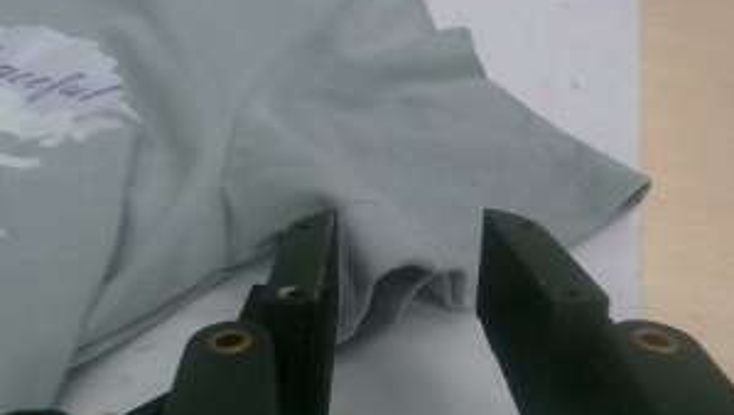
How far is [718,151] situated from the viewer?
8.44 inches

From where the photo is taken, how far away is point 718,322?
155 millimetres

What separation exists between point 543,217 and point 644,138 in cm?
8.8

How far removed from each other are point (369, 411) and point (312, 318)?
5.9 cm

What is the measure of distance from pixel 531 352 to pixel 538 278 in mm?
11

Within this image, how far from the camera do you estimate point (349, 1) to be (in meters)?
0.217

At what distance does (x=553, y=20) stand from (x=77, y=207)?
0.210 m

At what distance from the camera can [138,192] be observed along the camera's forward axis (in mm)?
154

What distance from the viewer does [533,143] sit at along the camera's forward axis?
180 mm

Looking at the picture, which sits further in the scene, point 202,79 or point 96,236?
point 202,79

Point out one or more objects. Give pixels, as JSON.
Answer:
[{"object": "sleeve", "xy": [408, 273]}]

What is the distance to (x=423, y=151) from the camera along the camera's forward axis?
17.6 centimetres

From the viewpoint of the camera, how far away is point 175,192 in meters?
0.152

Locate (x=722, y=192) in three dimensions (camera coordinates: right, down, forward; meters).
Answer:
(0.132, -0.005, 0.198)

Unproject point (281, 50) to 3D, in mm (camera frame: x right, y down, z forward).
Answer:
(-34, -62, 212)

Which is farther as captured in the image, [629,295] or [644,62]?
[644,62]

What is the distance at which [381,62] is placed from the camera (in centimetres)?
19.3

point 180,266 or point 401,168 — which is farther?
point 401,168
